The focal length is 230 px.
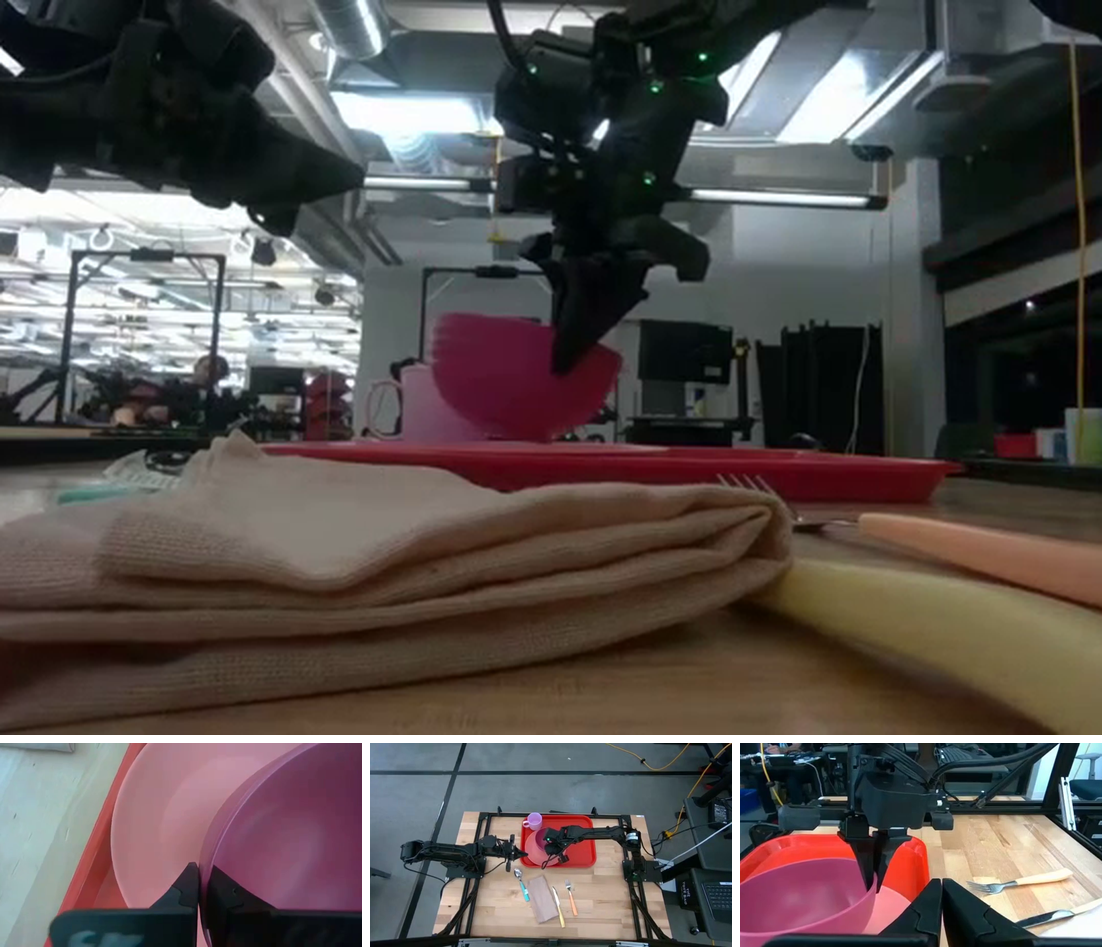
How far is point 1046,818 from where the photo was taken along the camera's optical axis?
676 mm

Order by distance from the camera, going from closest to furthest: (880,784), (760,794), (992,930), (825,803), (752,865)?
(992,930), (880,784), (752,865), (825,803), (760,794)

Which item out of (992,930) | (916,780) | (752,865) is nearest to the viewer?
(992,930)

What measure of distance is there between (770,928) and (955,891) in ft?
0.795

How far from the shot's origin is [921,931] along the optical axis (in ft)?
0.195

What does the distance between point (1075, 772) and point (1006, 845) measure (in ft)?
8.712

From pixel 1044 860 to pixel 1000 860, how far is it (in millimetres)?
93

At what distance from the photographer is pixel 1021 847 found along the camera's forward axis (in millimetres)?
517

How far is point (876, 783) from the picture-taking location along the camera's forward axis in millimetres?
183

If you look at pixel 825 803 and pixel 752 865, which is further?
pixel 825 803

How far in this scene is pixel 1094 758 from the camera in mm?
2350

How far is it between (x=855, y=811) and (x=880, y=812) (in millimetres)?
53

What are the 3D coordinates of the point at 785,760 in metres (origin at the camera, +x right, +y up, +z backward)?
(-1.037, 0.643, -1.692)

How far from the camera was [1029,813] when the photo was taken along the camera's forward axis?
68.9cm

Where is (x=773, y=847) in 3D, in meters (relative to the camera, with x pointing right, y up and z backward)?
(-0.322, -0.006, -0.478)

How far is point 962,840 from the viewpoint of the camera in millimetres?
543

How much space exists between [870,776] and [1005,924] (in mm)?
167

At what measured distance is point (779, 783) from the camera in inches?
85.55

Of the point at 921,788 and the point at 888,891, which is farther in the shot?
the point at 888,891

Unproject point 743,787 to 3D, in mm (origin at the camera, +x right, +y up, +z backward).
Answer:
(-2306, 748, -2834)

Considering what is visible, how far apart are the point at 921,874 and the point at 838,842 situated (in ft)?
0.737

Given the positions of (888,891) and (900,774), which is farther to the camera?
(888,891)

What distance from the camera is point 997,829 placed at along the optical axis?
0.603 meters
